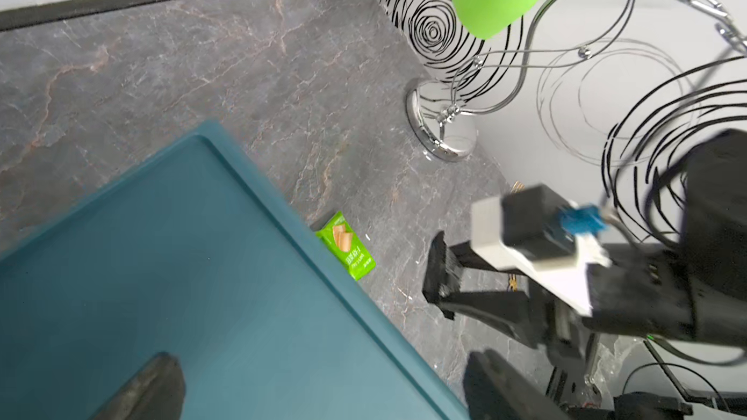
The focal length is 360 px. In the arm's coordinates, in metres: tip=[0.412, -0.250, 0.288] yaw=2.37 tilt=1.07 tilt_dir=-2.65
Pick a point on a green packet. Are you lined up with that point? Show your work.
Green packet: pixel (339, 237)
Spot straight below the gripper: (254, 372)
Offset right in the image ≈ 0.161 m
Offset up in the image ≈ 0.137 m
Image right, in the arm's axes = (cos(yaw), sin(yaw)) = (cos(2.37), sin(2.37)) = (-0.717, 0.697)
Image up, in the arm's axes = (-sin(yaw), cos(yaw)) = (-0.697, -0.717)
Move = offset right × image right + offset up × image up = 0.161 × (-0.717, 0.697) + 0.137 × (-0.697, -0.717) = (-0.211, 0.014) m
New position = tip + move = (0.412, -0.250) + (-0.211, 0.014) = (0.201, -0.236) m
Length of the move = √((-0.211)² + 0.014²) = 0.211 m
Lined up (within 0.02 m)? 0.211 ≥ 0.02, so no
